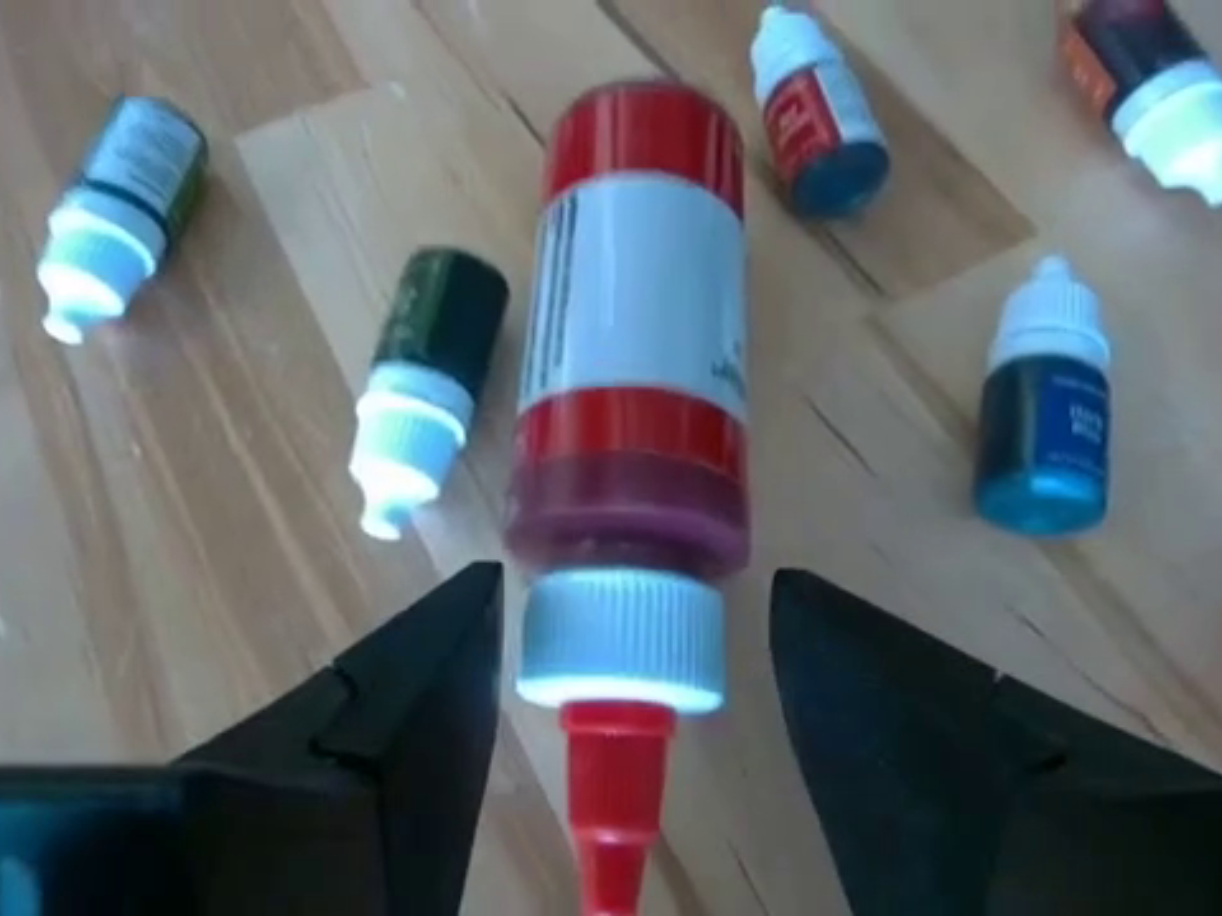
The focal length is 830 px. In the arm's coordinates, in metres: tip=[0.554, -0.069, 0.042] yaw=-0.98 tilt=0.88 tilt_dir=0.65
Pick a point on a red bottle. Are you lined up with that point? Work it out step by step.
Red bottle: pixel (637, 332)
Where the gripper would land, going straight down: (654, 608)
Error right in the picture ≈ 0.000 m
Error up in the picture ≈ 0.028 m
Picture right, in the arm's axes = (cos(yaw), sin(yaw)) = (cos(-0.98), sin(-0.98)) = (0.557, -0.830)
Picture up, in the arm's axes = (-sin(yaw), cos(yaw)) = (0.830, 0.557)
Move = error right * picture right + error up * picture up = 0.000 * (0.557, -0.830) + 0.028 * (0.830, 0.557) = (0.023, 0.016) m
Target = tip + move = (0.554, -0.069) + (0.023, 0.016) = (0.577, -0.053) m
Distance to move = sqrt(0.023^2 + 0.016^2) = 0.028 m
Lined up (within 0.02 m)? 0.028 >= 0.02, so no
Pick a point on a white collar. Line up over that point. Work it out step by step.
White collar: pixel (619, 637)
Where the gripper would land, going straight down: (654, 608)
Error right in the picture ≈ -0.004 m
Error up in the picture ≈ -0.009 m
Picture right, in the arm's axes = (cos(yaw), sin(yaw)) = (cos(-0.98), sin(-0.98)) = (0.557, -0.830)
Picture up, in the arm's axes = (-sin(yaw), cos(yaw)) = (0.830, 0.557)
Move = error right * picture right + error up * picture up = -0.004 * (0.557, -0.830) + (-0.009) * (0.830, 0.557) = (-0.010, -0.002) m
Target = tip + move = (0.554, -0.069) + (-0.010, -0.002) = (0.544, -0.071) m
Distance to move = sqrt((-0.010)^2 + (-0.002)^2) = 0.010 m
Lined up to begin with (within 0.02 m)? 0.010 < 0.02, so yes
